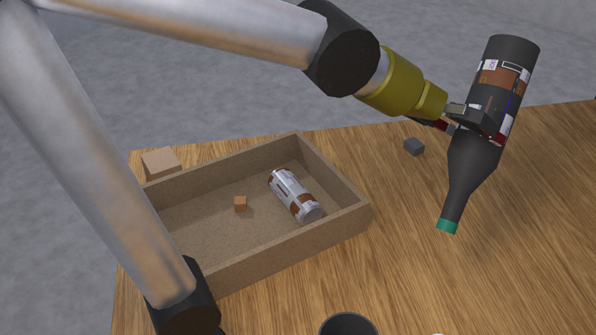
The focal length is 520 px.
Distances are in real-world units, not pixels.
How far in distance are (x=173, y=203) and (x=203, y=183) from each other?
2.71 inches

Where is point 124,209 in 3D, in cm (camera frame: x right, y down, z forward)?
(-17.3, 4.1, 52.0)

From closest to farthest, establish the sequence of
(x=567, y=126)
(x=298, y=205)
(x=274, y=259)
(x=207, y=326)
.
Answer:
(x=207, y=326), (x=274, y=259), (x=298, y=205), (x=567, y=126)

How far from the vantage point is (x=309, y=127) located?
243.7 centimetres

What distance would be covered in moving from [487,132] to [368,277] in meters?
0.352

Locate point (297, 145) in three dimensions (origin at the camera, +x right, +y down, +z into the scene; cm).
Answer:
(-0.1, -4.8, 112.1)

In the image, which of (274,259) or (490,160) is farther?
(274,259)

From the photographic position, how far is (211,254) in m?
0.954

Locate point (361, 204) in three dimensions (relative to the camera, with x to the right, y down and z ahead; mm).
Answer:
(115, 67, 948)

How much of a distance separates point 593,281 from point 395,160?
441mm

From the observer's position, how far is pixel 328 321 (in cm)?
72.5

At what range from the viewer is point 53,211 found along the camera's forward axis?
6.674ft

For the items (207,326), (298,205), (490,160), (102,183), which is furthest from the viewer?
(298,205)

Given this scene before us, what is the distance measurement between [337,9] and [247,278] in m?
0.490

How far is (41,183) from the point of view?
7.063 ft

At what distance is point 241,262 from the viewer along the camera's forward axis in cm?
85.5

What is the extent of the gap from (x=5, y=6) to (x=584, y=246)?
983mm

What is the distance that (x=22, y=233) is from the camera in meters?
1.946

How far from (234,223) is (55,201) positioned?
1352mm

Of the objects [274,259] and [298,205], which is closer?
[274,259]

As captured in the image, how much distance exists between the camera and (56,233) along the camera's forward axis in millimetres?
1946

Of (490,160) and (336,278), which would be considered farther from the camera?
(336,278)

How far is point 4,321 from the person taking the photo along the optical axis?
5.462 ft
